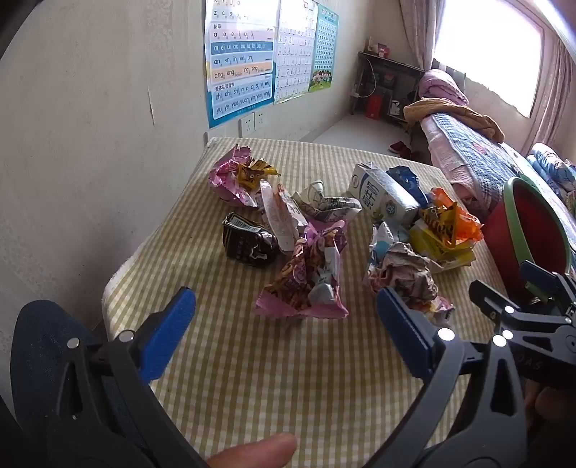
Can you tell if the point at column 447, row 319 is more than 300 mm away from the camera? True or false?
false
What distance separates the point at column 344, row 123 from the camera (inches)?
approx. 73 in
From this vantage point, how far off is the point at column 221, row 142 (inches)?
approx. 18 in
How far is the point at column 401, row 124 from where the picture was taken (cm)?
approx. 201 cm
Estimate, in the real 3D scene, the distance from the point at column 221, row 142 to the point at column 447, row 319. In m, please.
approx. 0.50 m
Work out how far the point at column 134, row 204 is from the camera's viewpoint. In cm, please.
approx. 50 cm
